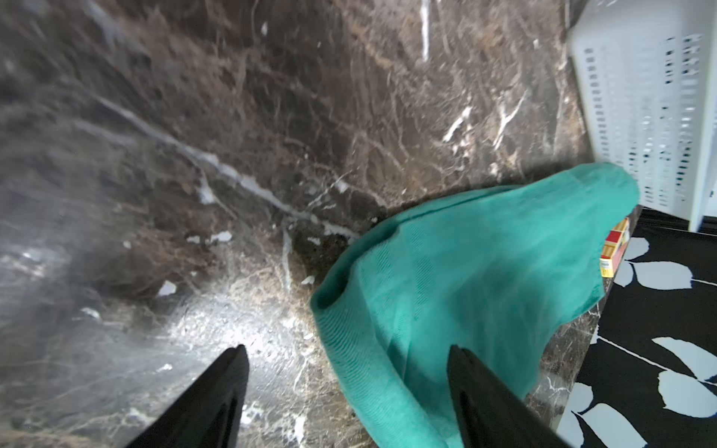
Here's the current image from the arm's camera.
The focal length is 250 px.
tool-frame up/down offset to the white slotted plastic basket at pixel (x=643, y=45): 11.5 centimeters up
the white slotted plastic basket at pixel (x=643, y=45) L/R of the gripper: Right
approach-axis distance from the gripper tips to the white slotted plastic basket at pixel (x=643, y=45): 19.2 centimeters
